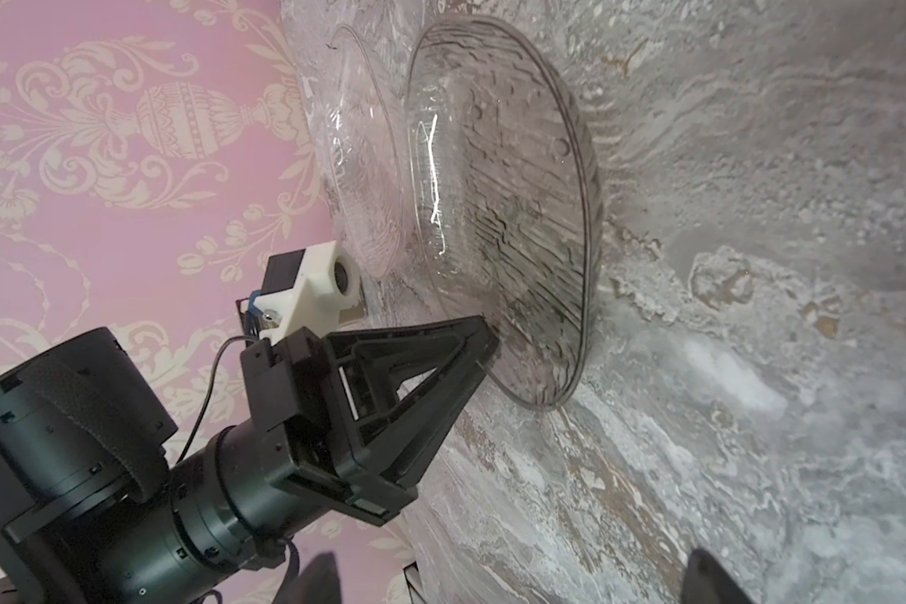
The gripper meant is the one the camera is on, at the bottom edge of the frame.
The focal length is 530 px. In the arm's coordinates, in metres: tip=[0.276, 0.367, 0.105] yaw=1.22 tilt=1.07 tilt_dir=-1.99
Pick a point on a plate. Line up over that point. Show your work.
Plate: pixel (507, 189)
Spot straight below the gripper: (808, 420)
Offset right in the image ≈ -0.142 m
Offset up in the image ≈ 0.026 m
Image right, in the arm's axes = (cos(yaw), sin(yaw)) = (cos(1.22), sin(1.22)) = (0.344, 0.939)
Image up, in the arm's axes = (-sin(yaw), cos(yaw)) = (-0.939, 0.344)
Move = offset right × image right + offset up × image up = -0.142 × (0.344, 0.939) + 0.026 × (-0.939, 0.344) = (-0.073, -0.124) m
Target = tip + move = (0.276, 0.367) + (-0.073, -0.124) = (0.203, 0.243) m
Distance to move = √((-0.073)² + (-0.124)²) = 0.144 m
Lined up to begin with (within 0.02 m)? 0.144 ≥ 0.02, so no
